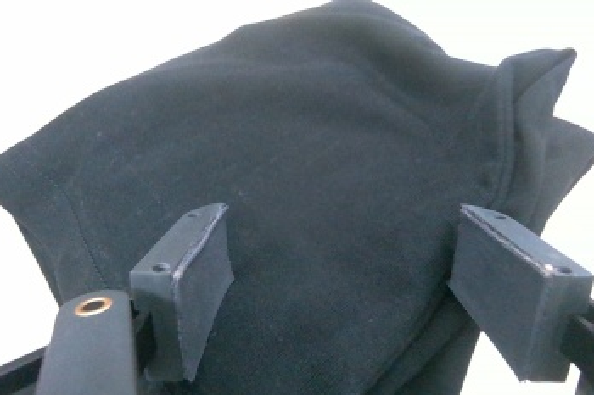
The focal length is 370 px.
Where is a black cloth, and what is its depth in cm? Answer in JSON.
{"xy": [318, 122], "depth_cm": 15.3}
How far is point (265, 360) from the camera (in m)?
0.097
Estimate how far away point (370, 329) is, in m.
0.100
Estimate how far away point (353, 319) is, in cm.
10.3
